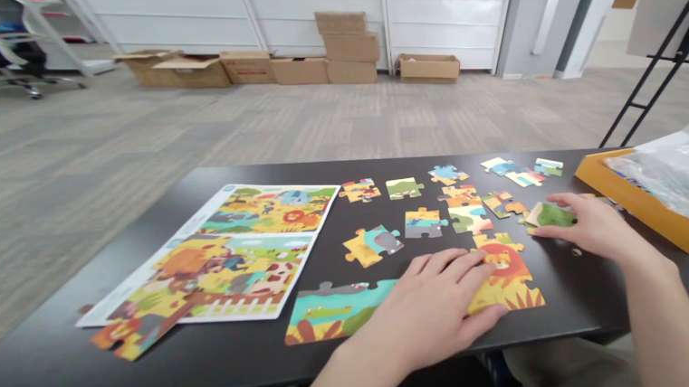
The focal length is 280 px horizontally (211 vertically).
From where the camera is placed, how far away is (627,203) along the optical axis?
33.3 cm

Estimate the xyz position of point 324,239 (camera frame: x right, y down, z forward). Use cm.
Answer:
(-2.0, 7.7, 42.0)

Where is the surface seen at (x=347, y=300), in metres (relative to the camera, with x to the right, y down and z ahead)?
(0.009, 0.146, 0.343)

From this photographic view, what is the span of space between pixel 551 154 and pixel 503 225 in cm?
143.2

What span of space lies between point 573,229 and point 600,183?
186 millimetres

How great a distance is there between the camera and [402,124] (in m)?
1.83

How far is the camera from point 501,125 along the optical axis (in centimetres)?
164.9

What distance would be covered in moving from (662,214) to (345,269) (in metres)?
0.44

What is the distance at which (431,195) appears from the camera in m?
0.45

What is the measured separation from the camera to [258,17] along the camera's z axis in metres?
2.48

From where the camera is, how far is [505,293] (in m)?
0.30

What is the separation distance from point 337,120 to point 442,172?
5.528 ft

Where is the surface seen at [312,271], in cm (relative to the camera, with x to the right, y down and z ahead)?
(-2.9, 11.6, 38.6)

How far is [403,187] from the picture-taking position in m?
0.47

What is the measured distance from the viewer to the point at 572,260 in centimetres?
30.9

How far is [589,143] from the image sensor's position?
134.3 centimetres

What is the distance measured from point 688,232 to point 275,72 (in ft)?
9.94

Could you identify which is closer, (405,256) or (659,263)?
(659,263)

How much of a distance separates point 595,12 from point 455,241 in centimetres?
327.6
